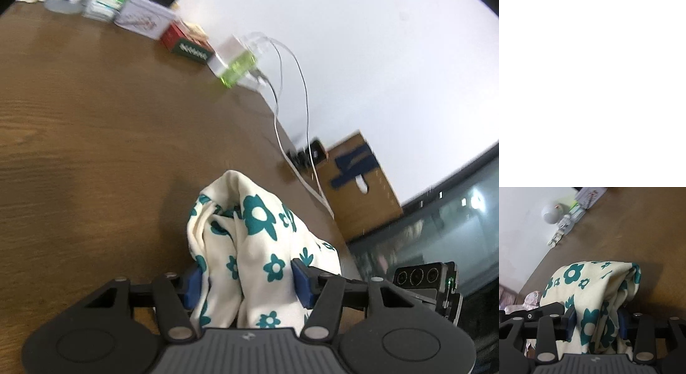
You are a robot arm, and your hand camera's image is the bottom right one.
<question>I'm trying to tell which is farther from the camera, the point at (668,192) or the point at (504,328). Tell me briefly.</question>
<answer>the point at (668,192)</answer>
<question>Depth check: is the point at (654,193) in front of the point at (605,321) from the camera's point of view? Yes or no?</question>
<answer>No.</answer>
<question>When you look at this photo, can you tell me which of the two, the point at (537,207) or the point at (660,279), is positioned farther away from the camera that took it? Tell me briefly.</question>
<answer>The more distant is the point at (537,207).</answer>
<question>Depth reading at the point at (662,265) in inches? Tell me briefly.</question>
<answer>It's roughly 6.9 inches from the lens.</answer>
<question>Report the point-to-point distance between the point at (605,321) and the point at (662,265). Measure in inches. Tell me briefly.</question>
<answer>I'd say 3.8 inches.</answer>
